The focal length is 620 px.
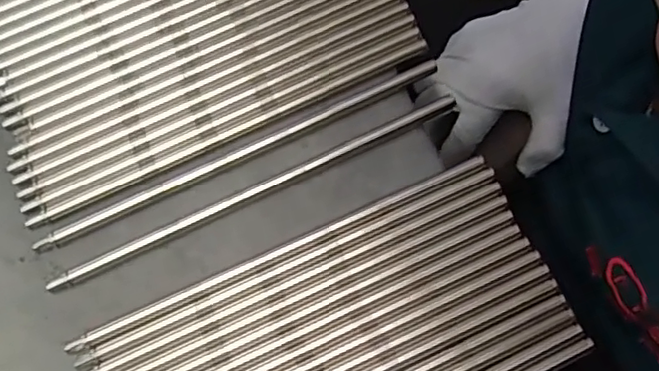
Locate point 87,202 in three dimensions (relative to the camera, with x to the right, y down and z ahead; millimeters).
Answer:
(-123, 9, 313)

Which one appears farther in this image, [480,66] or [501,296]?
[480,66]

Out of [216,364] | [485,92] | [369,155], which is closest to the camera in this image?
[216,364]

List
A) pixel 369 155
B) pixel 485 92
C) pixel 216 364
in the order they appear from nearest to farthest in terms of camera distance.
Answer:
pixel 216 364 < pixel 369 155 < pixel 485 92

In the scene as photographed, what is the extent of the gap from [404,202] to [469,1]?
30.5 centimetres

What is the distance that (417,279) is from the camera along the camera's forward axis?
0.31 m

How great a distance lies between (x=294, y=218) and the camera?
0.32 metres

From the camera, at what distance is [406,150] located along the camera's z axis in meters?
0.33

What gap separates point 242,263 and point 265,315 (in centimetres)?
2.8

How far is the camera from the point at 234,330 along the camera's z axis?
299mm

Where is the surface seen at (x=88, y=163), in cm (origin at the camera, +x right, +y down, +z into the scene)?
(-12.4, -1.2, 31.6)

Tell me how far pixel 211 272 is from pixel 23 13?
179mm

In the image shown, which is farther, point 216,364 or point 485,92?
point 485,92

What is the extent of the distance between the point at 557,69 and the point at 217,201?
21.1cm

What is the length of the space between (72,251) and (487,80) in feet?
0.83

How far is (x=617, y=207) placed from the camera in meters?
0.29

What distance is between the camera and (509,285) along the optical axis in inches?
12.03

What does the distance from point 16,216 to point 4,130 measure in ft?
0.16

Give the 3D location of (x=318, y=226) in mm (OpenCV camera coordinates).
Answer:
(-6, 21, 312)

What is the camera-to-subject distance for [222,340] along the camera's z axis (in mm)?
298

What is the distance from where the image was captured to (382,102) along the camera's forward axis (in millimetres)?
330

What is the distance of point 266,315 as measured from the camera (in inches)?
11.85
